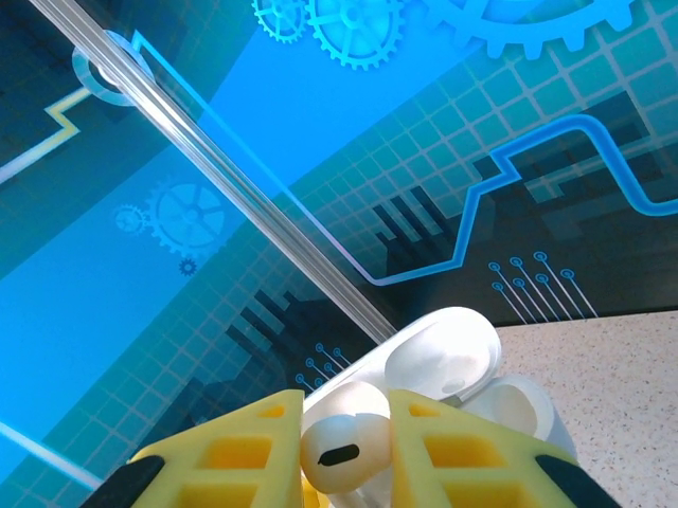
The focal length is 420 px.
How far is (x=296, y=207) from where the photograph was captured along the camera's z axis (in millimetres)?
784

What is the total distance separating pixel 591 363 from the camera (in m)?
0.54

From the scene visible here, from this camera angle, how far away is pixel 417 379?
0.10m

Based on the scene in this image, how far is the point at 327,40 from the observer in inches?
19.79

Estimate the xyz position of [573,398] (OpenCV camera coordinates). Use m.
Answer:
(0.295, 0.178, 0.520)

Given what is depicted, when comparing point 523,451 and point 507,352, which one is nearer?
point 523,451

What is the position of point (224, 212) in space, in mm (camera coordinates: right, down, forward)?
(-219, -87, 782)

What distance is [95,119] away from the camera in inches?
26.95

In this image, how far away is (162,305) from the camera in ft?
2.25

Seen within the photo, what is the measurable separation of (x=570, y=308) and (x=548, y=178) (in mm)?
228

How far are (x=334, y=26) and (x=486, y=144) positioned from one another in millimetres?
228

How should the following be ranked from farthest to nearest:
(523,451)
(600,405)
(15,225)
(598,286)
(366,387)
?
(15,225)
(598,286)
(600,405)
(366,387)
(523,451)

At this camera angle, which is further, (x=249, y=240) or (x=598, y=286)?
(x=249, y=240)

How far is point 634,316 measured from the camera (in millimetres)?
544

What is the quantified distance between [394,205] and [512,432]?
590mm

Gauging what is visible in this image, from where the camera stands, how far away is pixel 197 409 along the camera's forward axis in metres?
0.68

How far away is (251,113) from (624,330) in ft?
2.04
